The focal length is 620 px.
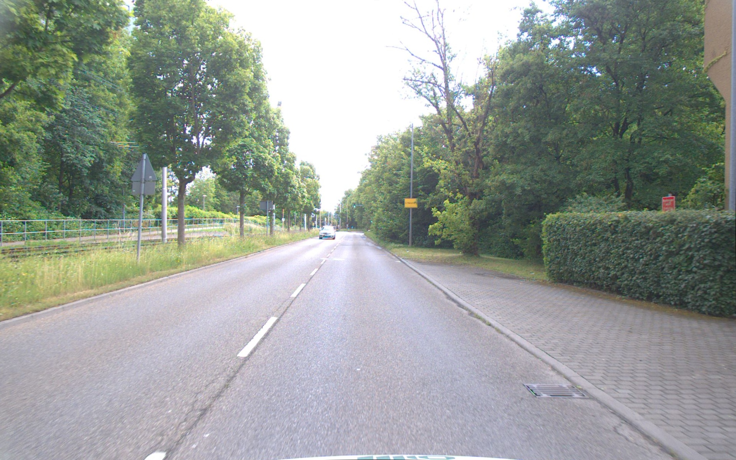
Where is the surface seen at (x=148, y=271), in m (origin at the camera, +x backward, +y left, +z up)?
(-16.46, 5.99, -1.15)

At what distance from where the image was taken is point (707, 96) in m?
20.6

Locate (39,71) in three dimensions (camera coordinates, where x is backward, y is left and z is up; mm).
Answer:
(-10729, 5795, 2563)

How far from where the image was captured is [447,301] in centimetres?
1338

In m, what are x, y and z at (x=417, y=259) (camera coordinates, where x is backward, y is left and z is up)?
(-28.42, -2.00, -1.46)

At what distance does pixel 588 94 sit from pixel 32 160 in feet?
101

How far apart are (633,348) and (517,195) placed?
1614cm

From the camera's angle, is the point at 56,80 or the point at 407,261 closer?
the point at 56,80

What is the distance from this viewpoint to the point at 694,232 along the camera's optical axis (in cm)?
1143

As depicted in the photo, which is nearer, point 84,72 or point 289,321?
point 289,321

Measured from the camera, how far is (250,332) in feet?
29.2

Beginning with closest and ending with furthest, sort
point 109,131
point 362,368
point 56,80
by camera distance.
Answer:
point 362,368 → point 56,80 → point 109,131

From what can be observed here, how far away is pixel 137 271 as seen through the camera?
51.6ft

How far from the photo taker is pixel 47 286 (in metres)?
11.3

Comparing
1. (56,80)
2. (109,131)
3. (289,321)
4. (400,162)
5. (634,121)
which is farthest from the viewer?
(400,162)

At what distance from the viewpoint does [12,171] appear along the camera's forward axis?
35245mm

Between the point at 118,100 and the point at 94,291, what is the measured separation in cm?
3626

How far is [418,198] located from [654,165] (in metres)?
22.0

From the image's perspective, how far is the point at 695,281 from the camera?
37.4 ft

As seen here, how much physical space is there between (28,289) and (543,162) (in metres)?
17.7

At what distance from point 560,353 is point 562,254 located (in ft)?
31.3

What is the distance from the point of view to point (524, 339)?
8.53 meters
